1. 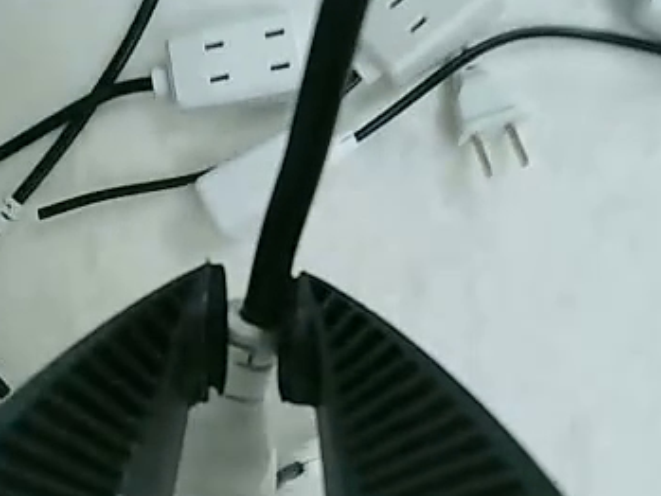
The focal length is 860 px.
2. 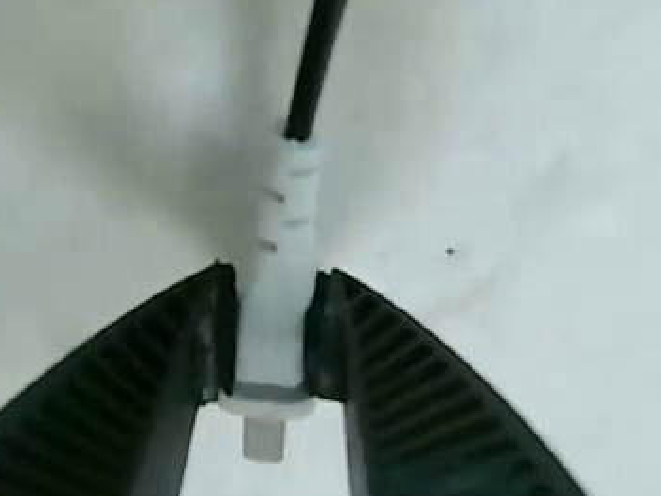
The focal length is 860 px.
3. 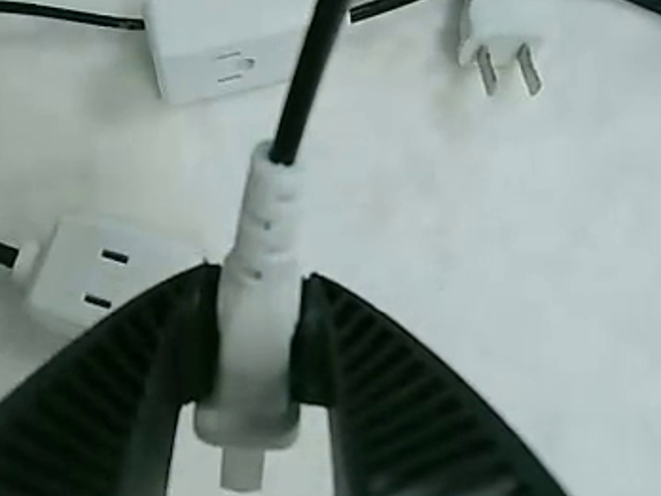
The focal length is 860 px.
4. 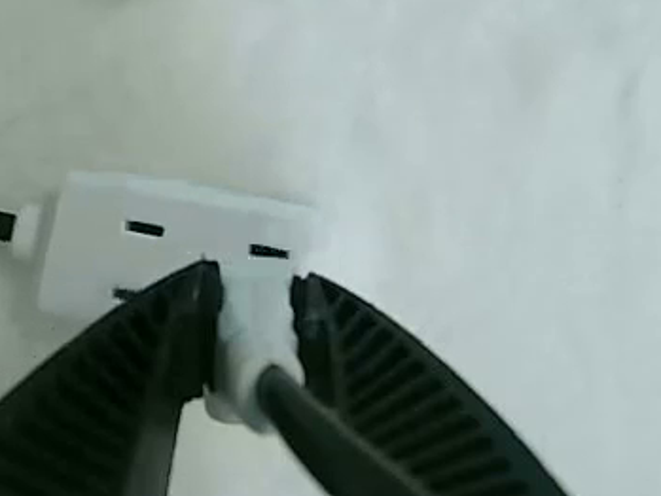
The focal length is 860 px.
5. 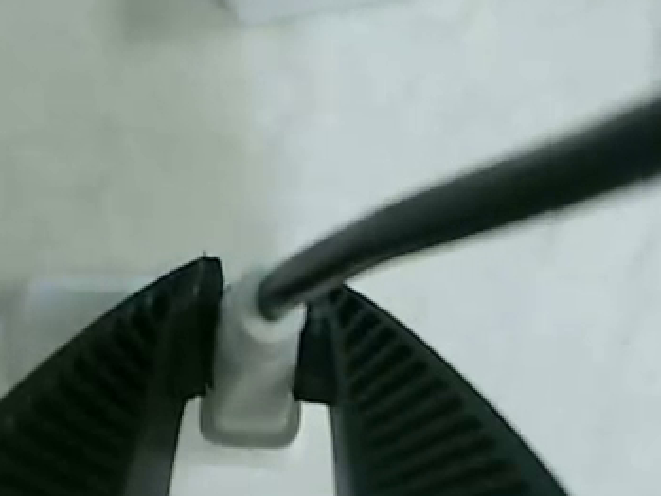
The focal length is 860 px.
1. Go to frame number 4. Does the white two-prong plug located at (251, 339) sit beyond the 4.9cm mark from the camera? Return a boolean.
true
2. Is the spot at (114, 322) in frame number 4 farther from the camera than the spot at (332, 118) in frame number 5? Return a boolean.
false
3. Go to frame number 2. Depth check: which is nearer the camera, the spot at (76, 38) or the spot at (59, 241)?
the spot at (76, 38)
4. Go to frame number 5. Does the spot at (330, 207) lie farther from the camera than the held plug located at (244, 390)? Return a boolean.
true
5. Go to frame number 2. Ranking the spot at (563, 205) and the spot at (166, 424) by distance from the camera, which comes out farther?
the spot at (563, 205)
